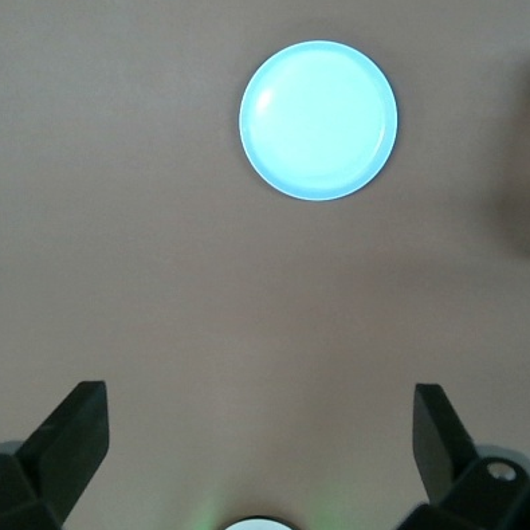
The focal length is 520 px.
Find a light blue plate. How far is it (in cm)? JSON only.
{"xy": [320, 117], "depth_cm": 62.3}
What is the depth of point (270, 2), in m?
0.609
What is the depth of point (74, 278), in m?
0.676
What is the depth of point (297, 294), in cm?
66.8
